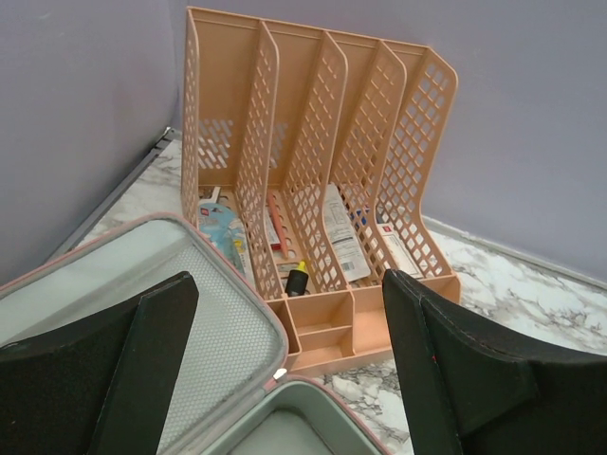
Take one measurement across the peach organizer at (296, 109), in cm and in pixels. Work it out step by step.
Actual span ≈ 40.6 cm
Edge pixels: (320, 29), (320, 373)
Span in pixels = 373 - 29 = 344 px
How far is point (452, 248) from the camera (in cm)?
66.7
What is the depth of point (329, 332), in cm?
42.2
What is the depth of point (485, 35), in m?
0.49
